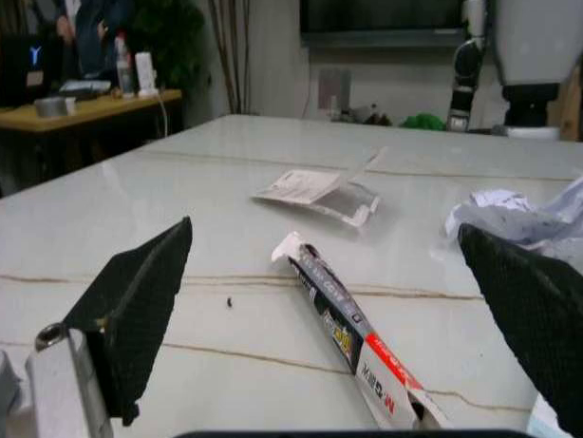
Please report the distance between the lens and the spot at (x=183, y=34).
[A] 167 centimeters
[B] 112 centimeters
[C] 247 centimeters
C

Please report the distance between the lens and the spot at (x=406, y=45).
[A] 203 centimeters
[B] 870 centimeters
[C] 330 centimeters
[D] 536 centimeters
A

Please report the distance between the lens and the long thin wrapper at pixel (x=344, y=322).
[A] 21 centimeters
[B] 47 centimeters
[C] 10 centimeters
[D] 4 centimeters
A

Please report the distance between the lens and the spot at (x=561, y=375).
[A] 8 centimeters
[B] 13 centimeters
A

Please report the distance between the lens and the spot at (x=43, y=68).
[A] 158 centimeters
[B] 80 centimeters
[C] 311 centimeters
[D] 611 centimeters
A

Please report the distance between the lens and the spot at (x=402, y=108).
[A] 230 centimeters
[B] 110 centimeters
A

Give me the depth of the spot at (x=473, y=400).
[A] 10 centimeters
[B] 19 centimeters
B

